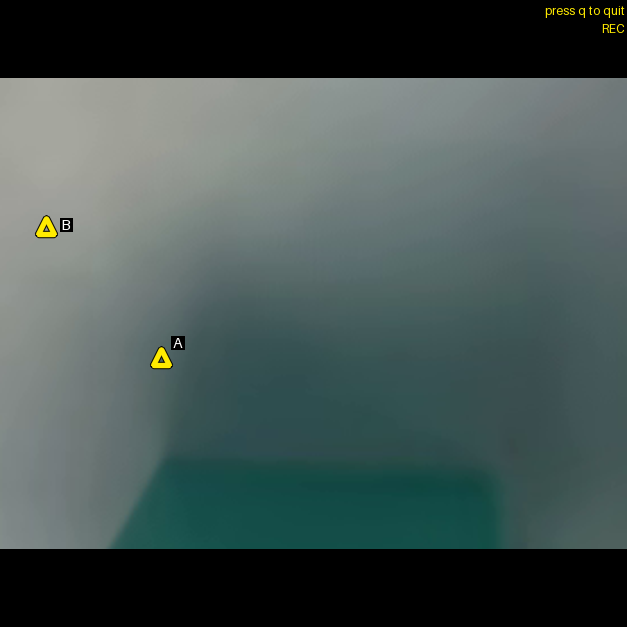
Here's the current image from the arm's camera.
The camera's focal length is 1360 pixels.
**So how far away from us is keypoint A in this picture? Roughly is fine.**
roughly 0.16 m

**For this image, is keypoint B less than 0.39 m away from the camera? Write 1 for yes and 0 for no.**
1

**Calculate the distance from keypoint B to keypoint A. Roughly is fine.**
roughly 0.02 m

